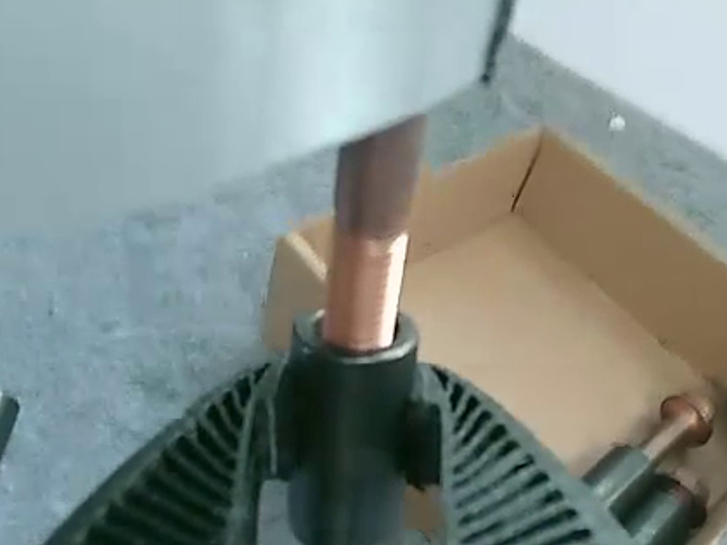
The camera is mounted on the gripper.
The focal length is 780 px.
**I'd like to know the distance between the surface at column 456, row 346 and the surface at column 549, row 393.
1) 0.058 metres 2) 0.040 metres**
2

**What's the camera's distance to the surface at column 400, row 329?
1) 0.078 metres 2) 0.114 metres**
2

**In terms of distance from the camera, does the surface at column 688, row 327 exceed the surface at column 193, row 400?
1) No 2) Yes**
2

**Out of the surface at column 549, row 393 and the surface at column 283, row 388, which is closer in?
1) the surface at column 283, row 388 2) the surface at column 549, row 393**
1

